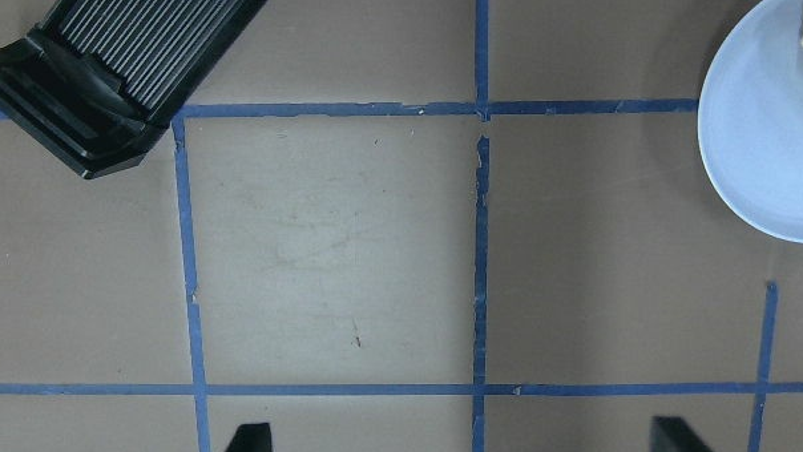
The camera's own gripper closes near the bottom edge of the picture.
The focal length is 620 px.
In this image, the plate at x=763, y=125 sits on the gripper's right.
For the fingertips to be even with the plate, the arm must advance 0.331 metres.
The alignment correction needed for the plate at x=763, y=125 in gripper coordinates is 0.261 metres to the right and 0.089 metres up.
